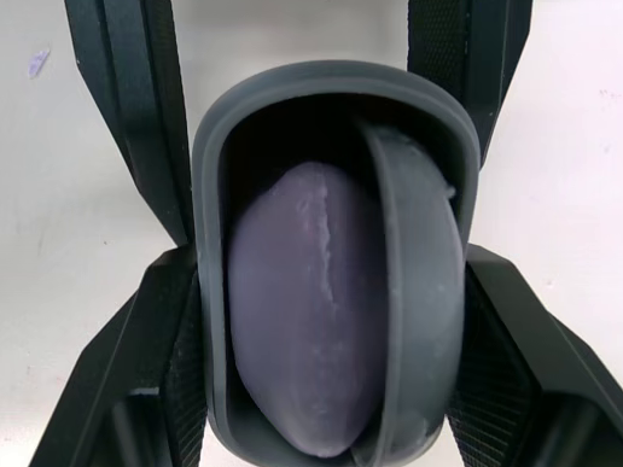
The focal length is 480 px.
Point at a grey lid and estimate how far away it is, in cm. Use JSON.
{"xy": [407, 289], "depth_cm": 5.8}
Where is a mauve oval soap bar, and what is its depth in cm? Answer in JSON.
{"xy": [298, 301], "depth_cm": 5.9}
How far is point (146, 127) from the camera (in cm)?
8.4
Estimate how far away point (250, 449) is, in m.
0.071
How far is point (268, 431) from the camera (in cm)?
7.2
